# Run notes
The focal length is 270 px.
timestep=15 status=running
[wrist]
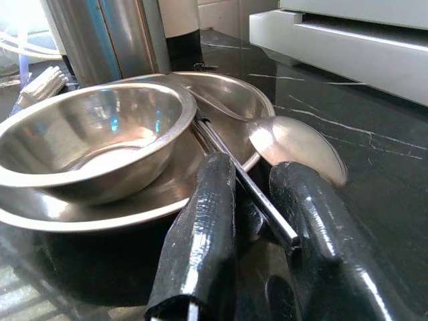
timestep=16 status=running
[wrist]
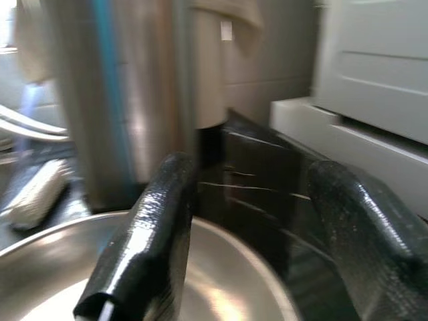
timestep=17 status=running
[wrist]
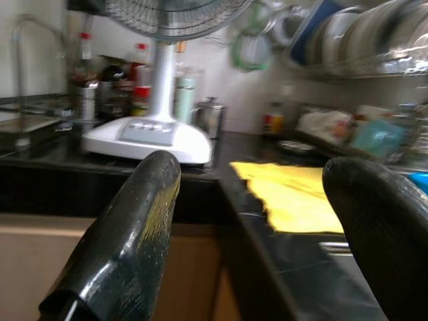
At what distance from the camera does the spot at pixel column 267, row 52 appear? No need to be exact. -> 38 inches
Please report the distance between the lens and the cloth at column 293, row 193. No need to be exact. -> 18 inches
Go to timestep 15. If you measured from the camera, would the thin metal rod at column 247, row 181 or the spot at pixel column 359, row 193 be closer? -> The thin metal rod at column 247, row 181
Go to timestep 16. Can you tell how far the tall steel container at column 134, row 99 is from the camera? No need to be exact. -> 8 inches
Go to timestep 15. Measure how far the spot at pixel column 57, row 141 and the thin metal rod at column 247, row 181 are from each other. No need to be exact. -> 5 inches
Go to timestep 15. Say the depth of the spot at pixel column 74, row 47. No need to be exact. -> 11 inches
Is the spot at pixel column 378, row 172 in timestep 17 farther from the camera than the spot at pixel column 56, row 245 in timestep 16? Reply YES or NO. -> NO
